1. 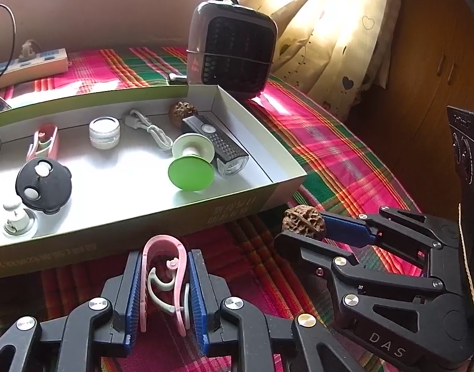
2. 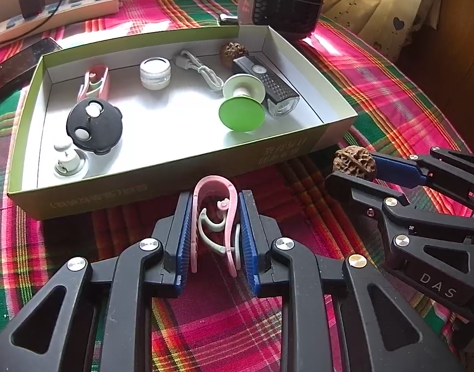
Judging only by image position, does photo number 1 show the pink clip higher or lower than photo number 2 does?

lower

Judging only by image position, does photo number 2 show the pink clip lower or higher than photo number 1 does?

higher

